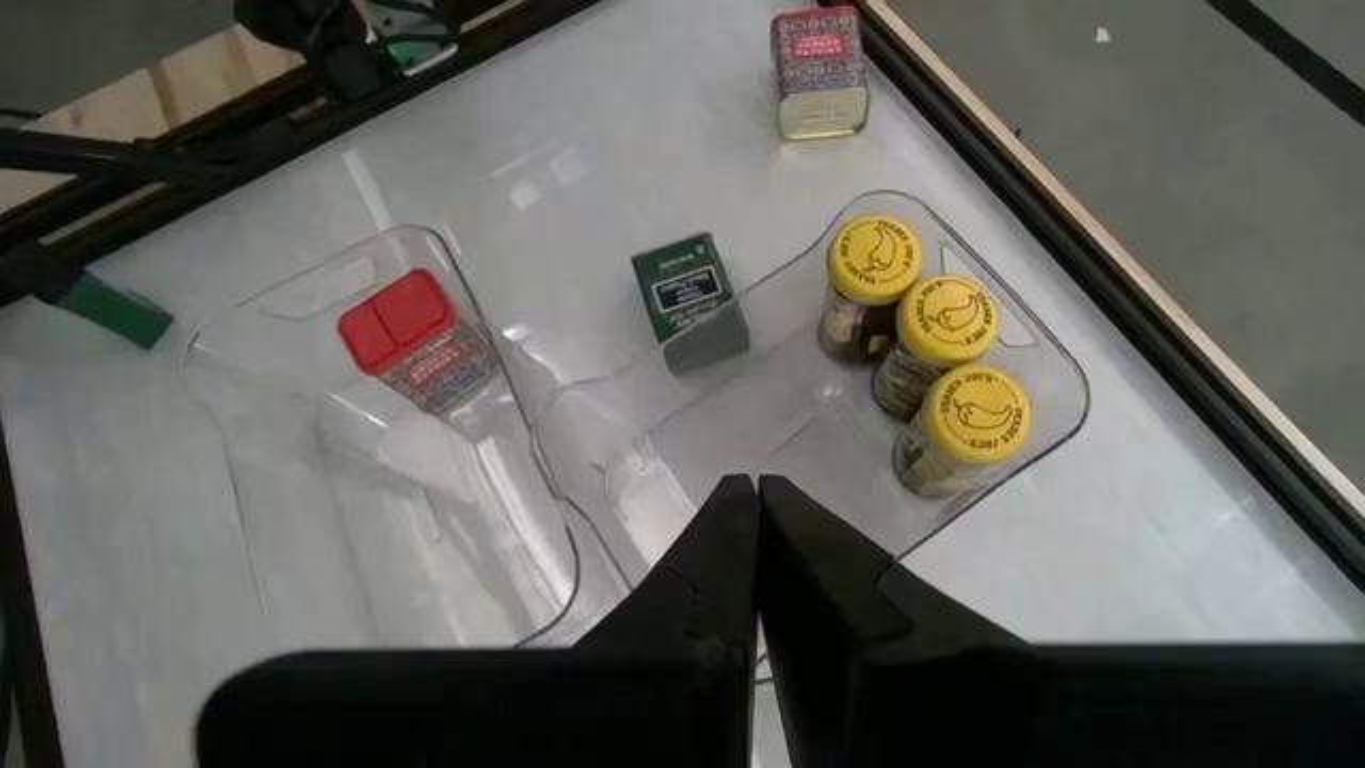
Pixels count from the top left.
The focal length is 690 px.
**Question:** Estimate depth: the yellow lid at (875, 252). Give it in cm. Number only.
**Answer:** 37.0

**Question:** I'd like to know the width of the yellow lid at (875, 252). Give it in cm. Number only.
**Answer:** 4.7

